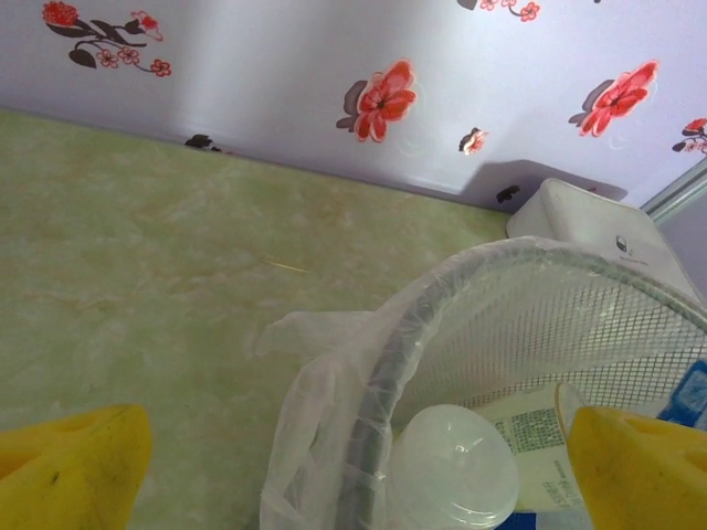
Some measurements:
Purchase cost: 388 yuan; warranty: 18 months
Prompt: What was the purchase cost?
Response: The purchase cost was 388 yuan.

Prompt: The surface at x=203, y=148 and the surface at x=380, y=398: which of them is farther from the lens?
Response: the surface at x=203, y=148

Prompt: Could you estimate how far the spot @ x=453, y=469 is from the camera, in centimetres?
Response: 18.9 cm

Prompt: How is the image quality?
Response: Slightly soft and grainy

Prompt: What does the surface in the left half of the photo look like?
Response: It is a pale green surface with a mottled, marble-like pattern.

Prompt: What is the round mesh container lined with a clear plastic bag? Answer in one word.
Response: Bin

